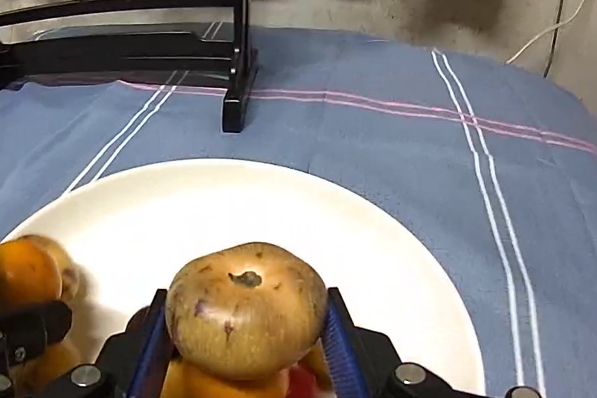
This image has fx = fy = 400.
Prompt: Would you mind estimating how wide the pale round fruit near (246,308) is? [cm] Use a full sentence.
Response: The pale round fruit near (246,308) is roughly 4.3 cm across.

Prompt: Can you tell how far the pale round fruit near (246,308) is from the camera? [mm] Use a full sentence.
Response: The z-distance from the camera to the pale round fruit near (246,308) is 96 mm.

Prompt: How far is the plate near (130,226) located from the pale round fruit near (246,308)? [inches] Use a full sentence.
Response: From the plate near (130,226) to the pale round fruit near (246,308) it is 6.2 in.

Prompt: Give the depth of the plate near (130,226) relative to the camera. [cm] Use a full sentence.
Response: The plate near (130,226) sits 23.7 cm from the camera.

